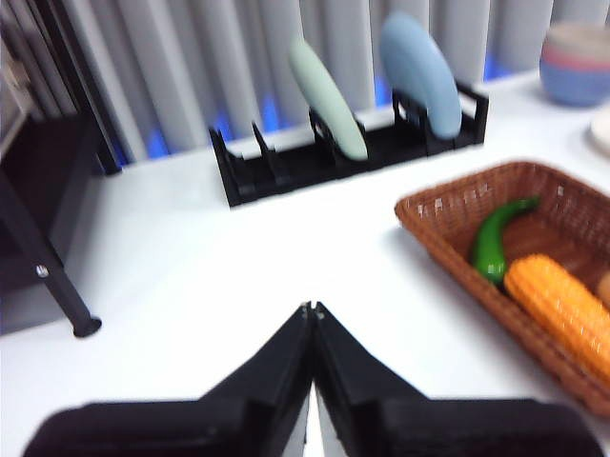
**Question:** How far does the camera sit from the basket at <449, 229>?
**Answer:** Depth: 0.49 m.

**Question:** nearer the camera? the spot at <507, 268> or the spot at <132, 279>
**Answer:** The spot at <507, 268> is nearer the lens.

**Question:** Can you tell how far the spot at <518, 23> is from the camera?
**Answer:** Approximately 0.87 m.

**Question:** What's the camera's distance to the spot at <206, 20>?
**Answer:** About 0.71 m.

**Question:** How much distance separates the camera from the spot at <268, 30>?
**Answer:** Depth: 0.75 m.

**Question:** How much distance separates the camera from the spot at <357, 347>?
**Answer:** It's roughly 0.10 m from the lens.

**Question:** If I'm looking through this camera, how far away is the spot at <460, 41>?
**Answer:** About 0.85 m from the camera.

